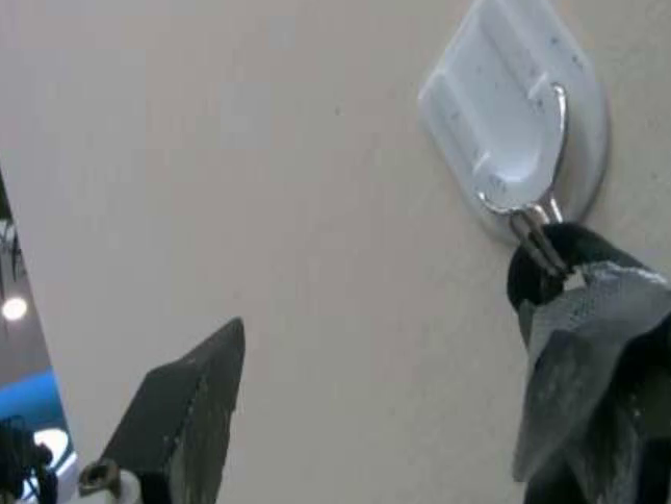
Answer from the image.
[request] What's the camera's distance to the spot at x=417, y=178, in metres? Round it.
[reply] It's 0.16 metres away.
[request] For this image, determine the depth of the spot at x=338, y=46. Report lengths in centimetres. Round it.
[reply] 18 centimetres or so.
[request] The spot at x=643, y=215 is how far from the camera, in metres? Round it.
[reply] 0.12 metres, roughly.
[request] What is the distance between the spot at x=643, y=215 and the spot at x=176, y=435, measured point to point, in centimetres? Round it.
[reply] I'd say 11 centimetres.
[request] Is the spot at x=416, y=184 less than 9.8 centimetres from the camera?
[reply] No.
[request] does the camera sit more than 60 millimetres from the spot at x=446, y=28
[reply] Yes.
